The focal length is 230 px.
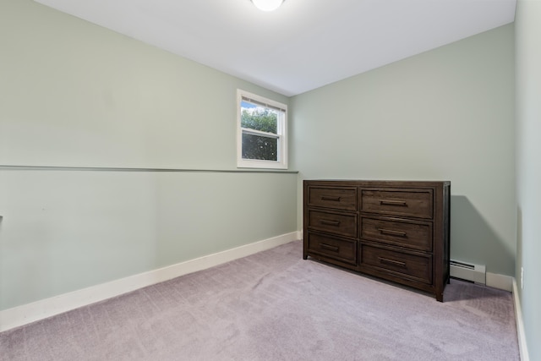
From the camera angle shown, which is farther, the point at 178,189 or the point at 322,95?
the point at 322,95

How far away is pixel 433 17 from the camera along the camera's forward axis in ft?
6.08

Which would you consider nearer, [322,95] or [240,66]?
[240,66]

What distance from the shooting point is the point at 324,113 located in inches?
128

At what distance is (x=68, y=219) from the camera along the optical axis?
1776mm

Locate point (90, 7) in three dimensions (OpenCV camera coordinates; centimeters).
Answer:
(-134, -129, 173)

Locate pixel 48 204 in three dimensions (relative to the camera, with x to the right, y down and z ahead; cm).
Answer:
(-163, 17, 170)

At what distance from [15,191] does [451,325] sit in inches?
121

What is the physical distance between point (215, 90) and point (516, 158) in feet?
9.32

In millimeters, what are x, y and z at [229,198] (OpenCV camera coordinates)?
(-497, 215, 2814)

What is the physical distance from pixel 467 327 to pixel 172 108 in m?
2.95

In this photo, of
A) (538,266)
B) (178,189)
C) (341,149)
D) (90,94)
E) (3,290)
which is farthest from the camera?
(341,149)

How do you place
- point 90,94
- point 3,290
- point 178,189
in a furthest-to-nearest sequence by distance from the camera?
point 178,189
point 90,94
point 3,290

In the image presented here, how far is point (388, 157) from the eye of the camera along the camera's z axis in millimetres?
2656

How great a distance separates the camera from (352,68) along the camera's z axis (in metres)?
2.75

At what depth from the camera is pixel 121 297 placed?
1938mm

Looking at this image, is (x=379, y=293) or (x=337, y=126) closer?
(x=379, y=293)

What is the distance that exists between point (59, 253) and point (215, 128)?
5.79ft

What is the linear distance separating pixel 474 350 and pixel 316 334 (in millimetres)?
877

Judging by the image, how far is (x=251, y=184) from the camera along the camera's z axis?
305 cm

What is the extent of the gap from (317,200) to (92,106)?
2.30m

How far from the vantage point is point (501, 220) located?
2.01m

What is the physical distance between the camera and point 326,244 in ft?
8.48
